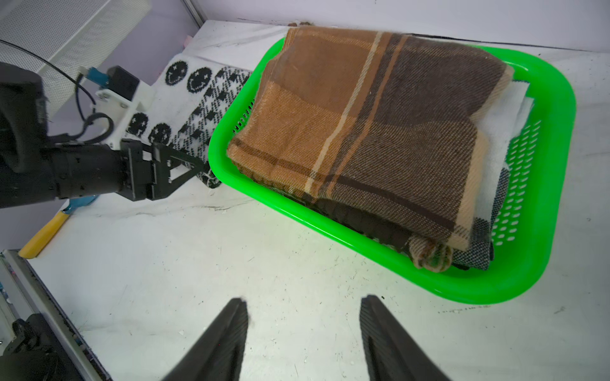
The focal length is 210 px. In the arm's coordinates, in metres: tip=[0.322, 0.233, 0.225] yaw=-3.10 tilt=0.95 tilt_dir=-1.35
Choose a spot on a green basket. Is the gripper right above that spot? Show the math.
Green basket: at (537, 159)
Where the gripper would land: (341, 304)
Gap right in the image: about 0.199 m
Gap up in the image: about 0.117 m
Image right, in the arm's axes = (cos(yaw), sin(yaw)) = (cos(-3.10), sin(-3.10)) = (-0.999, -0.042)
Image up, in the arm's axes = (-sin(yaw), cos(yaw)) = (0.042, -0.999)
Move = gap right * image right + gap up * image up = 0.199 * (-0.999, -0.042) + 0.117 * (0.042, -0.999) = (-0.194, -0.125) m
New position = tip + move = (0.322, 0.233) + (-0.194, -0.125) = (0.128, 0.108) m
Length of the move = sqrt((-0.194)^2 + (-0.125)^2) = 0.231 m
Lined up (within 0.02 m)? 0.231 >= 0.02, so no
